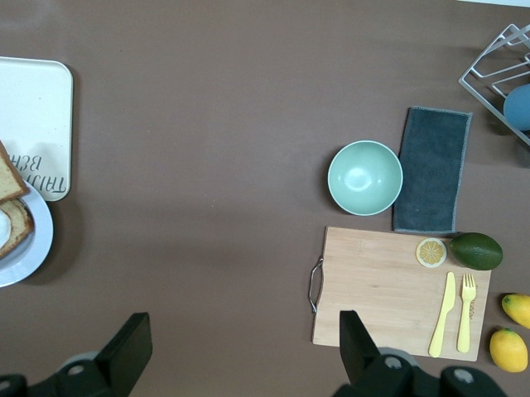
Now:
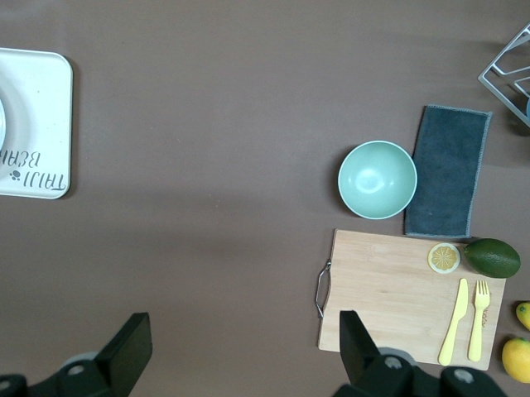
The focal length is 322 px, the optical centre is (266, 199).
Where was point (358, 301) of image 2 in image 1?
[350, 296]
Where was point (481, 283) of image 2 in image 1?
[467, 276]
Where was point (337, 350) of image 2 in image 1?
[332, 345]
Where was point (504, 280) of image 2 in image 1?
[489, 273]
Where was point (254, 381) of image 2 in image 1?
[251, 377]
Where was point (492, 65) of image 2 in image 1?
[471, 69]
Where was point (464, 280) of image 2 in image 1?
[451, 274]
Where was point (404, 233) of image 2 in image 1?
[392, 229]
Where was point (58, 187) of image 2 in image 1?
[58, 189]
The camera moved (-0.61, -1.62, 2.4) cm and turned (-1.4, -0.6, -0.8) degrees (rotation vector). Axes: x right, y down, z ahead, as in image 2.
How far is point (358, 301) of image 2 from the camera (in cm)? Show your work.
Same point in image 1: (350, 296)
Lens distortion: small
Without the rotation = (350, 296) rotated by (1.4, 0.6, 0.8) degrees = (352, 289)
Disparity in y = 289 − 301 = -12 px
Pixels from centre = 289 − 199 = 90 px
Depth = (focal length × move down − pixels from centre × move ahead) ÷ disparity = (322 × (-1.62) − 90 × 2.4) ÷ (-12) = (-521.64 − 216) ÷ (-12) = -737.64 ÷ (-12) = 61.5 cm
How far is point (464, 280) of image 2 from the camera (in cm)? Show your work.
Same point in image 1: (451, 274)
Lens distortion: small
Without the rotation = (451, 274) rotated by (1.4, 0.6, 0.8) degrees = (453, 269)
Disparity in x = 453 − 464 = -11 px
Pixels from centre = 453 − 266 = 187 px
Depth = (focal length × move right − pixels from centre × move ahead) ÷ disparity = (322 × (-0.61) − 187 × 2.4) ÷ (-11) = (-196.42 − 448.8) ÷ (-11) = -645.22 ÷ (-11) = 58.7 cm
